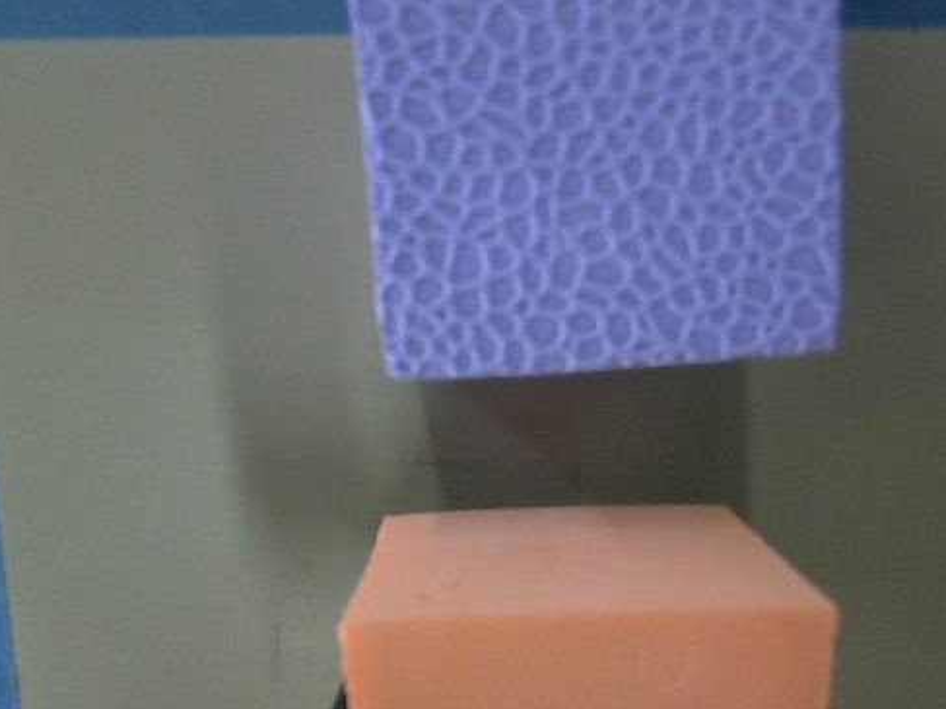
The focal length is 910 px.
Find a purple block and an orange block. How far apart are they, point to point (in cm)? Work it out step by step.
Purple block: pixel (603, 181), depth ~ 11.1 cm
Orange block: pixel (587, 698), depth ~ 11.8 cm
Gap across the image ~ 6.5 cm
Depth gap = 11.8 - 11.1 = 0.7 cm
Straight-line distance = sqrt(gap across the image**2 + depth gap**2) = sqrt(6.5**2 + 0.7**2) = 6.5 cm
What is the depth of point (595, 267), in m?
0.11
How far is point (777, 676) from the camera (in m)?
0.12
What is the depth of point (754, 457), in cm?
18.4
